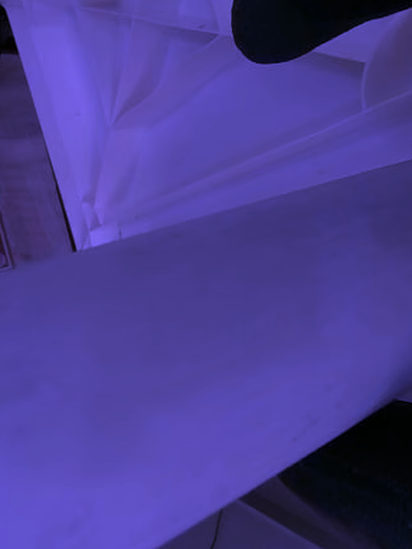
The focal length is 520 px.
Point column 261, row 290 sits 62 mm from the camera.
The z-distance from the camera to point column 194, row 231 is 68 mm.
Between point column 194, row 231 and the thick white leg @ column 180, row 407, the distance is 23 mm.
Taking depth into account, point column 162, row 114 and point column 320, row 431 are 355 mm apart.
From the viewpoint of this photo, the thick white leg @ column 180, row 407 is 58 mm away.
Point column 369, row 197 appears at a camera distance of 76 mm.
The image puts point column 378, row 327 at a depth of 68 mm.
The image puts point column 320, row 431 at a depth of 67 mm.
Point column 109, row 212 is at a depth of 497 mm.
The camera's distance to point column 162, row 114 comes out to 390 mm.
